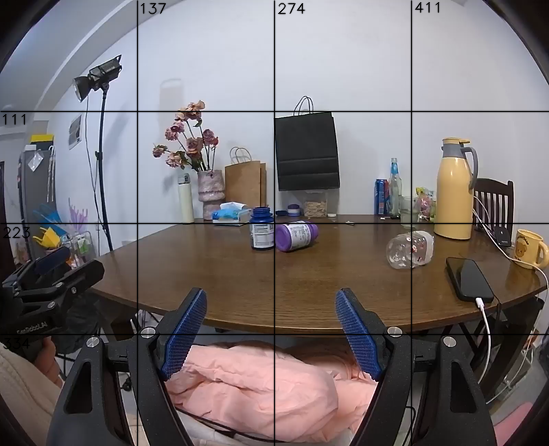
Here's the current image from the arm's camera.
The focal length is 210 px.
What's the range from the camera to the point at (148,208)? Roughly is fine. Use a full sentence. The point at (148,208) sits 47 inches from the camera.
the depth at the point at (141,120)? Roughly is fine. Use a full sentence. Seen from the camera, the point at (141,120) lies at a depth of 41 inches.
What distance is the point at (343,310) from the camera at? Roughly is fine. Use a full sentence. The photo places the point at (343,310) at a depth of 4 inches.
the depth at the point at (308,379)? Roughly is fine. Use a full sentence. From the look of it, the point at (308,379) is 8 inches from the camera.
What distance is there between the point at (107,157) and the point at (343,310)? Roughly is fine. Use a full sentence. As the crow flies, the point at (107,157) to the point at (343,310) is 72 inches.
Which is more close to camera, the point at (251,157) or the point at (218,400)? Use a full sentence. For the point at (251,157) versus the point at (218,400), closer to the camera is the point at (218,400).
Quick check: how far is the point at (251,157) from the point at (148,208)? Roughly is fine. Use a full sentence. The distance of the point at (251,157) from the point at (148,208) is about 30 inches.
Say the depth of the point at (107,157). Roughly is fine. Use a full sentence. The z-distance from the camera to the point at (107,157) is 47 inches.
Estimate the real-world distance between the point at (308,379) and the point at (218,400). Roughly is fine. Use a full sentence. The point at (218,400) lies at a distance from the point at (308,379) of about 5 inches.
